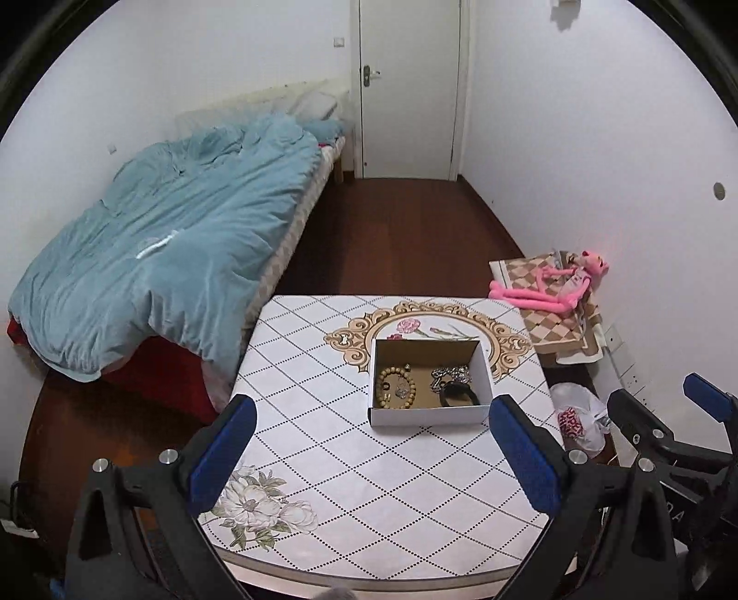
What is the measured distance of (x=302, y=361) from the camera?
495mm

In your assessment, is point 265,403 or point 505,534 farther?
point 265,403

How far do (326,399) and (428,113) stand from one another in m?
2.351

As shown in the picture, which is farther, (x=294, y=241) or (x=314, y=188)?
(x=314, y=188)

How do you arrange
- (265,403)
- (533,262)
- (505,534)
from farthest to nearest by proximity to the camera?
1. (533,262)
2. (265,403)
3. (505,534)

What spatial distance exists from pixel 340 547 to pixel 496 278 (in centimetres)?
103.3

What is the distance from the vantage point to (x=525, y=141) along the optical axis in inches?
45.17

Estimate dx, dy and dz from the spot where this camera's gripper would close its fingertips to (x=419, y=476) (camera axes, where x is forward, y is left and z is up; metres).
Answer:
(0.224, -0.069, -0.197)

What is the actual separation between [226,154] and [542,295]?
5.938ft

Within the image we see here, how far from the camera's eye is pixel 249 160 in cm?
109.5

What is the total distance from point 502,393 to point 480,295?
3.004 feet

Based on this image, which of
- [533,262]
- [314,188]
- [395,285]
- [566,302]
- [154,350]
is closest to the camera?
[154,350]

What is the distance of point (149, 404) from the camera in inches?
33.25

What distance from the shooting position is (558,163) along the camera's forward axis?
3.016 feet

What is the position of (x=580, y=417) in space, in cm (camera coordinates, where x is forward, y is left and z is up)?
(63.7, -62.3, -31.0)

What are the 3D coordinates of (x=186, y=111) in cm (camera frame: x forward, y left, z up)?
(159.8, 163.0, 178.6)

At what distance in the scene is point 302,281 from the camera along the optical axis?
4.438 feet

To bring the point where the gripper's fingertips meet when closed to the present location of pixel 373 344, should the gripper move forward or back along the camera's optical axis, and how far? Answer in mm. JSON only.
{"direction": "forward", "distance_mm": 302}

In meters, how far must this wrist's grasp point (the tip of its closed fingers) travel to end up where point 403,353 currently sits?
0.338

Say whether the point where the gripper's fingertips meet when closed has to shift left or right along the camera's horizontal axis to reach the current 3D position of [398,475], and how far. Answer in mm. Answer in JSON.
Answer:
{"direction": "right", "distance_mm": 38}

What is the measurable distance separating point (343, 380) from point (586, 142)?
1187mm

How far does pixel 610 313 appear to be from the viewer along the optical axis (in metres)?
0.729

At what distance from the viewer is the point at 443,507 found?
319mm

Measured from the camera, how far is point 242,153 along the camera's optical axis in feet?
4.165

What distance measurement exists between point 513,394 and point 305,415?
1.169ft

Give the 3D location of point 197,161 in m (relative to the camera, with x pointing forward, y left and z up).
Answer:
(1.366, 1.115, 0.977)

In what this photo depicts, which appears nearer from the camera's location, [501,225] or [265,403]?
[265,403]
